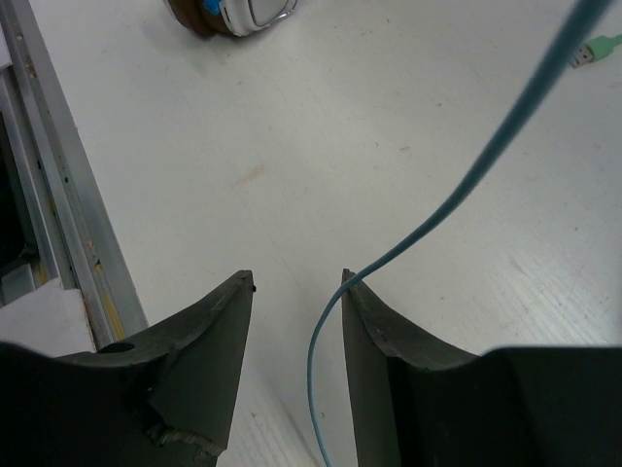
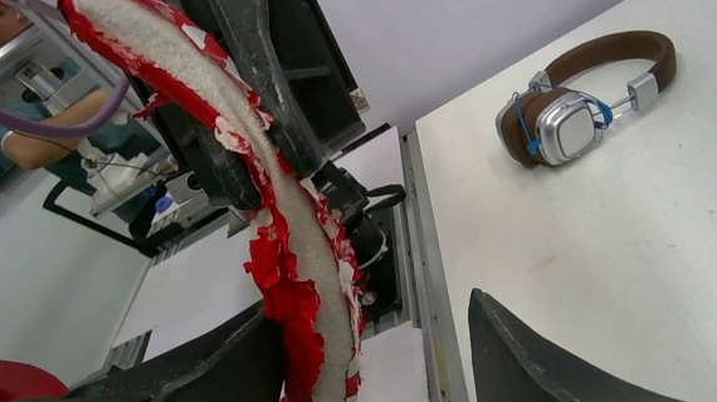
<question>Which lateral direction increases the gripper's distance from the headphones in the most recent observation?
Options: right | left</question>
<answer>left</answer>
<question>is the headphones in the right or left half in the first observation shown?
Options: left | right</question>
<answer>left</answer>
